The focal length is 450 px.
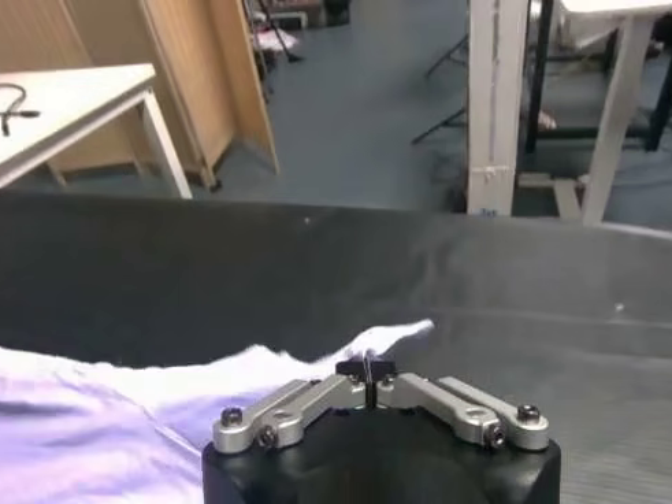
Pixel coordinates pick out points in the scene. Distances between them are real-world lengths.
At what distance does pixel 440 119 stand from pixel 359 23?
2.556 meters

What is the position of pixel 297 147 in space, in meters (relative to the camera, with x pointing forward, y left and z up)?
(2.473, 0.208, 0.569)

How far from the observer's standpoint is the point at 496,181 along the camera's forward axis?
114.1cm

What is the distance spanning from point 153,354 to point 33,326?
0.139m

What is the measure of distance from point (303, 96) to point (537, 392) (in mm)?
3055

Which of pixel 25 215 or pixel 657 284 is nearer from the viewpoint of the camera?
pixel 657 284

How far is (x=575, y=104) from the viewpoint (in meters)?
2.368

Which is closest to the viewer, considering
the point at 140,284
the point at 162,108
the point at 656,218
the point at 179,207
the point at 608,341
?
the point at 608,341

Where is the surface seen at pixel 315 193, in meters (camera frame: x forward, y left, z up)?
(2.054, 0.092, 0.262)

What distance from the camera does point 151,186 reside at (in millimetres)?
2299

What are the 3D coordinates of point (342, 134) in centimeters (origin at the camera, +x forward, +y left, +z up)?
(250.9, -3.9, 64.7)

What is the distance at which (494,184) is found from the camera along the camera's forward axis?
1.146 metres

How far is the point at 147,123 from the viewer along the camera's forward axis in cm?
118.7

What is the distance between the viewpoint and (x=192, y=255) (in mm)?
455

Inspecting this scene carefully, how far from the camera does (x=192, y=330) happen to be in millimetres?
374

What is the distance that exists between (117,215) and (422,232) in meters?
0.363

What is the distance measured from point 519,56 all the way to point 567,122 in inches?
58.51

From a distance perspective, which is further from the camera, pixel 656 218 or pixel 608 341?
pixel 656 218

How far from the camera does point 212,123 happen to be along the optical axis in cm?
221.7

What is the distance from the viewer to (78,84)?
43.32 inches

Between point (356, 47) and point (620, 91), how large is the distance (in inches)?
123.62

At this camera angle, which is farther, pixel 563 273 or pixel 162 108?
pixel 162 108

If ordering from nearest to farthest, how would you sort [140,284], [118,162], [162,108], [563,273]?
[563,273] → [140,284] → [162,108] → [118,162]
